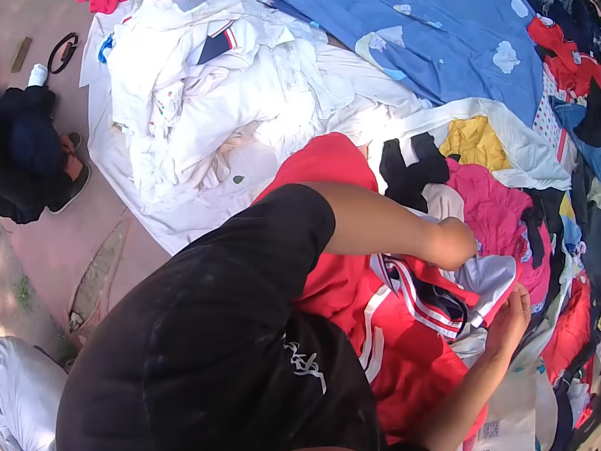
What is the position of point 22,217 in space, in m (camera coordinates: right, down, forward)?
(-0.999, 0.001, 0.726)

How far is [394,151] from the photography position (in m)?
0.912

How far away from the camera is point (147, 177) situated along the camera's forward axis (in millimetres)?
889

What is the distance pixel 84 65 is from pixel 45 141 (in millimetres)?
493

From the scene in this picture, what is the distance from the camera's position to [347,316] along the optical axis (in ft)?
1.698

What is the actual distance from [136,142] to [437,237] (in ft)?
3.000

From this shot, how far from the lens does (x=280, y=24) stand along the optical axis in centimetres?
79.5

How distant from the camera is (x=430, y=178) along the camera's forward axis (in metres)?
0.892

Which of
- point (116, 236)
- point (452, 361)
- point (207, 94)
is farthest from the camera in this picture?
point (116, 236)

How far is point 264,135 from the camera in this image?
93.3 cm

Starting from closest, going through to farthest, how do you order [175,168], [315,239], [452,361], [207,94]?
1. [315,239]
2. [452,361]
3. [207,94]
4. [175,168]

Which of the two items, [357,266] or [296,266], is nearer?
[296,266]

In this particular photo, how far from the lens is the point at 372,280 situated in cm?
69.9

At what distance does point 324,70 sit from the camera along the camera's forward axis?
0.919m

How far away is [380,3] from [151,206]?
1180mm

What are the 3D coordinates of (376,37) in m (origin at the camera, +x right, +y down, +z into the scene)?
(0.302, -0.641, 0.872)

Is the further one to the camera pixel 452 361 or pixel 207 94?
pixel 207 94

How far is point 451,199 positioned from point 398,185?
178 mm

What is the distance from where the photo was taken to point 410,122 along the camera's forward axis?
0.902 m

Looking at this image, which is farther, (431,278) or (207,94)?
(207,94)

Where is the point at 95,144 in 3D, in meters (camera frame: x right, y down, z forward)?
(-0.825, -0.323, 0.961)

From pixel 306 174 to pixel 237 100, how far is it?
1.608 feet

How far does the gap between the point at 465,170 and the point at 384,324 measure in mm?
548
